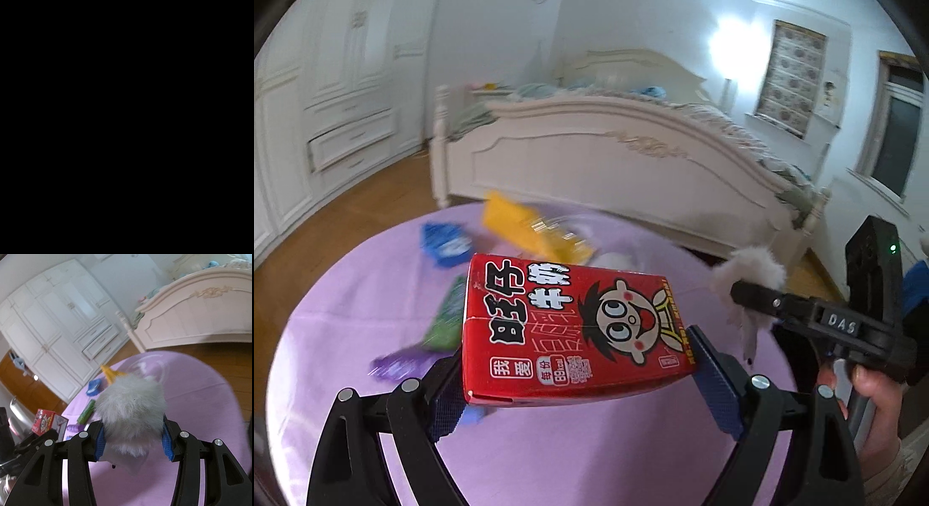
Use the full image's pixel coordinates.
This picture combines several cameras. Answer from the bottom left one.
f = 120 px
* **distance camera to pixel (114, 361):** 223.5cm
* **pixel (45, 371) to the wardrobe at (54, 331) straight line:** 71.3cm
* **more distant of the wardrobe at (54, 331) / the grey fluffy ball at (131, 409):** the wardrobe
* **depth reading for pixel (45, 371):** 170.8cm
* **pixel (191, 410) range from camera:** 15.6cm
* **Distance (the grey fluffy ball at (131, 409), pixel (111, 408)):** 1.8cm
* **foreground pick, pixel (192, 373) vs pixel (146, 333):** pixel (192, 373)
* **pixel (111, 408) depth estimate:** 9.4cm
